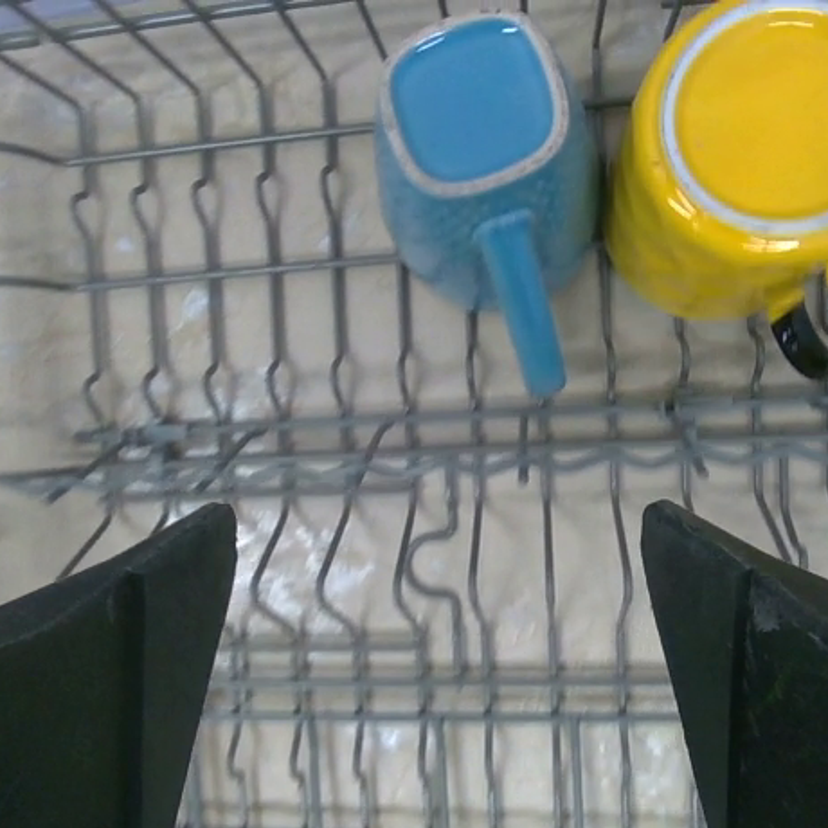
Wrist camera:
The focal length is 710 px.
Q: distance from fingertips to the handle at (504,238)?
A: 9.6 cm.
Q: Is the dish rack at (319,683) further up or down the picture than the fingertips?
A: Down.
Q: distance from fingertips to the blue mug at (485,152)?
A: 10.5 cm.
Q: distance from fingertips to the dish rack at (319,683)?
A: 20.1 cm.
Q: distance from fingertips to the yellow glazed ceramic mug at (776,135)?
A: 14.9 cm.
